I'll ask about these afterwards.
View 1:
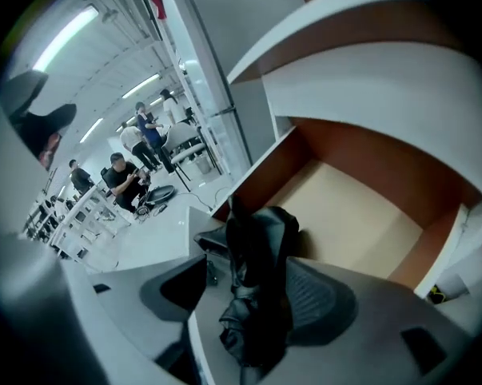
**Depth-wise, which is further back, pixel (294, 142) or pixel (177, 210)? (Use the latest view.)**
pixel (177, 210)

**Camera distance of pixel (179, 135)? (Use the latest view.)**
1.4 metres

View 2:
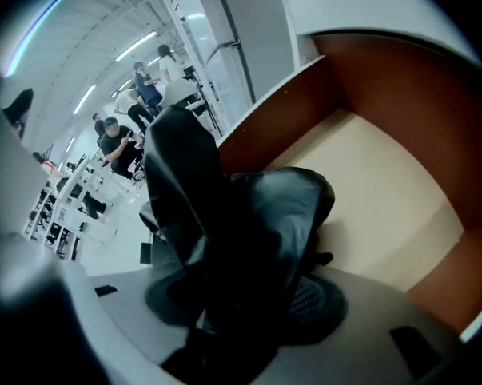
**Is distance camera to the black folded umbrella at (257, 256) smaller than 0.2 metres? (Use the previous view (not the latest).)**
yep

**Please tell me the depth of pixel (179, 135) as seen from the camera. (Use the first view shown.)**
1.4 metres

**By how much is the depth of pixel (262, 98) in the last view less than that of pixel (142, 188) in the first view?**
1.7 metres

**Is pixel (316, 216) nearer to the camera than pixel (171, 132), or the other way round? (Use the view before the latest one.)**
pixel (316, 216)

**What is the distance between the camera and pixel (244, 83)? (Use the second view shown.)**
0.3 metres

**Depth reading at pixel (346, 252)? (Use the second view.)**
0.1 metres

